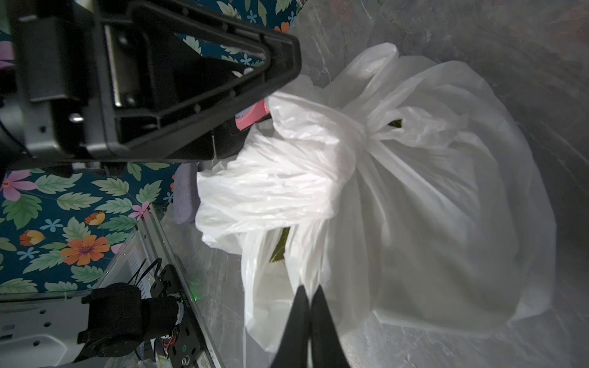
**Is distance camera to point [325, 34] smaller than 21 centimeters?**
nope

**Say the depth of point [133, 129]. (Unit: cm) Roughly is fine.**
9 centimeters

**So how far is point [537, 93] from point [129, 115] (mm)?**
415 millimeters

